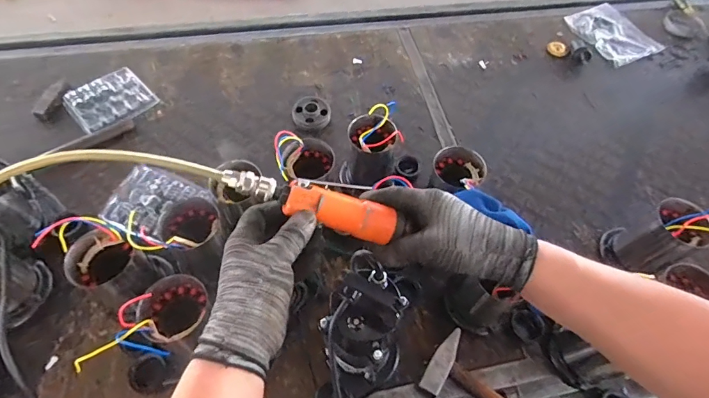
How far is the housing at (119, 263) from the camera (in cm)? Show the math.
Edge pixels: (63, 263), (174, 272)
Physical size ~ 18.4 cm
Apparent size = sqrt((174 - 63)**2 + (272 - 263)**2) = 111 px
Focal length ~ 410 px
Distance = focal length * physical size / apparent size = 410 * 18.4 / 111 = 68.0 cm
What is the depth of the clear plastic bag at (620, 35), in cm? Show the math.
Edge pixels: (564, 17), (664, 48)
Physical size ~ 32.3 cm
Apparent size = sqrt((664 - 564)**2 + (48 - 17)**2) = 105 px
Distance = focal length * physical size / apparent size = 410 * 32.3 / 105 = 126.1 cm
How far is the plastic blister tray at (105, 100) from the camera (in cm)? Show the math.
Edge pixels: (72, 117), (146, 85)
Physical size ~ 19.3 cm
Apparent size = sqrt((146 - 72)**2 + (117 - 85)**2) = 81 px
Distance = focal length * physical size / apparent size = 410 * 19.3 / 81 = 97.7 cm
